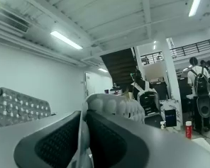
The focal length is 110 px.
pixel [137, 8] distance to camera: 2048 millimetres.
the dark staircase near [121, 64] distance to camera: 4609 millimetres.
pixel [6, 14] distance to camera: 1265 millimetres.
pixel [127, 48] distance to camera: 3768 millimetres.
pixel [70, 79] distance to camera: 4513 millimetres.
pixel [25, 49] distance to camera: 2486 millimetres.
